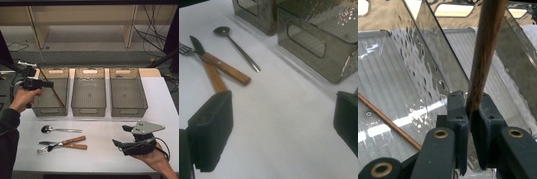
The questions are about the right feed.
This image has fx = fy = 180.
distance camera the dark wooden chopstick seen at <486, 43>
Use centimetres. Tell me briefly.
Along the camera's viewing axis, the dark wooden chopstick seen at <486, 43> is 6.2 centimetres out.

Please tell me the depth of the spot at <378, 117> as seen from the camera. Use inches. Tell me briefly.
The spot at <378, 117> sits 9.0 inches from the camera.

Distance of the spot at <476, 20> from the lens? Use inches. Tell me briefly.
Seen from the camera, the spot at <476, 20> lies at a depth of 15.0 inches.

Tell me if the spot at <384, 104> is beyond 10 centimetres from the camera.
yes

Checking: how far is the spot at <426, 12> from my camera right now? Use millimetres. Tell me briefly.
From the viewpoint of this photo, the spot at <426, 12> is 257 millimetres away.

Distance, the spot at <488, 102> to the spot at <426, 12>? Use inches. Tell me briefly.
The straight-line distance between the spot at <488, 102> and the spot at <426, 12> is 8.1 inches.

